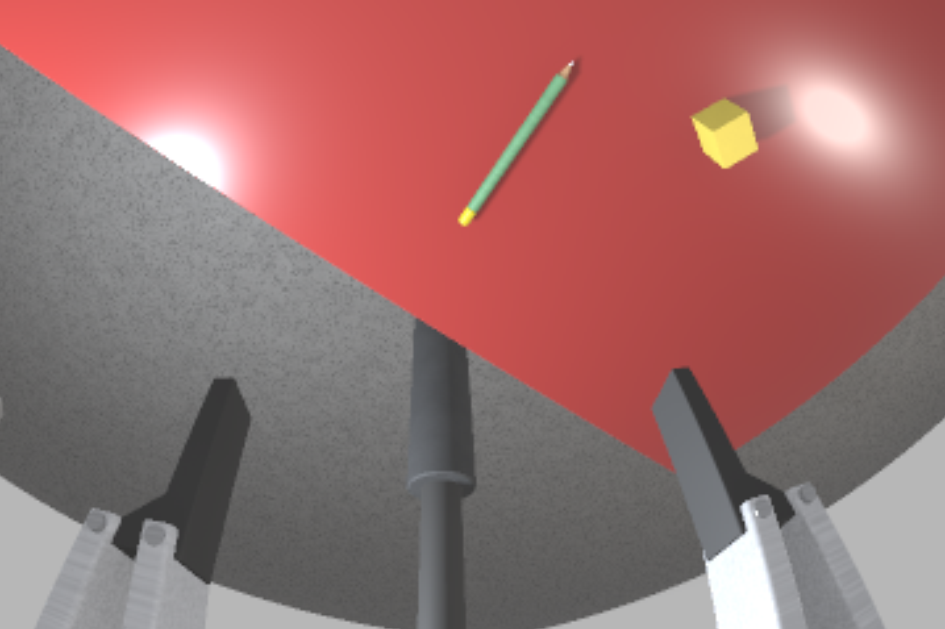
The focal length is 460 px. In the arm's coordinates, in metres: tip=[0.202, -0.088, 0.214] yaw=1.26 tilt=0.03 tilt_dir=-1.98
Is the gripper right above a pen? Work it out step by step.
Pen: pixel (514, 146)
Spot straight below the gripper: (441, 116)
Error right in the image ~ 0.050 m
Error up in the image ~ -0.018 m
Image right, in the arm's axes = (cos(yaw), sin(yaw)) = (cos(1.26), sin(1.26)) = (0.306, 0.952)
Image up, in the arm's axes = (-sin(yaw), cos(yaw)) = (-0.952, 0.306)
Move = error right * image right + error up * image up = 0.050 * (0.306, 0.952) + (-0.018) * (-0.952, 0.306) = (0.032, 0.042) m
Target = tip + move = (0.202, -0.088) + (0.032, 0.042) = (0.234, -0.046) m
Distance to move = sqrt(0.032**2 + 0.042**2) = 0.053 m
Lined up (within 0.02 m)? 0.053 >= 0.02, so no
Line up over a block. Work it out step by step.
Block: pixel (725, 132)
Spot straight below the gripper: (441, 116)
Error right in the image ~ 0.195 m
Error up in the image ~ 0.015 m, after correcting for the viewing angle (in raw pixels, the point is below the landing spot)
Image right, in the arm's axes = (cos(yaw), sin(yaw)) = (cos(1.26), sin(1.26)) = (0.306, 0.952)
Image up, in the arm's axes = (-sin(yaw), cos(yaw)) = (-0.952, 0.306)
Move = error right * image right + error up * image up = 0.195 * (0.306, 0.952) + 0.015 * (-0.952, 0.306) = (0.045, 0.190) m
Target = tip + move = (0.202, -0.088) + (0.045, 0.190) = (0.247, 0.102) m
Distance to move = sqrt(0.045**2 + 0.190**2) = 0.195 m
Lined up before moving (within 0.02 m)? 0.195 >= 0.02, so no
